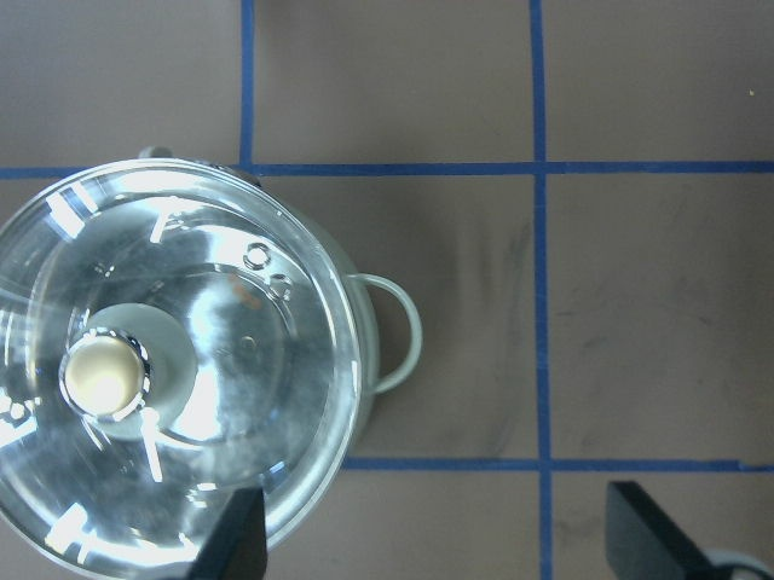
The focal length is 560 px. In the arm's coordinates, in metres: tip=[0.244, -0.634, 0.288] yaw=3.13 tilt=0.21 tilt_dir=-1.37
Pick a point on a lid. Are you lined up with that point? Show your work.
Lid: pixel (182, 355)
Spot straight below the gripper: (424, 404)
Gap right in the image ≈ -0.125 m
Gap up in the image ≈ 0.042 m
Image right, in the arm's axes = (cos(yaw), sin(yaw)) = (cos(3.13), sin(3.13)) = (-1.000, 0.012)
Image up, in the arm's axes = (-sin(yaw), cos(yaw)) = (-0.012, -1.000)
Move = gap right × image right + gap up × image up = -0.125 × (-1.000, 0.012) + 0.042 × (-0.012, -1.000) = (0.124, -0.044) m
New position = tip + move = (0.244, -0.634) + (0.124, -0.044) = (0.368, -0.678) m
Length of the move = √(0.124² + (-0.044)²) = 0.132 m
Lined up (within 0.02 m)? 0.132 ≥ 0.02, so no
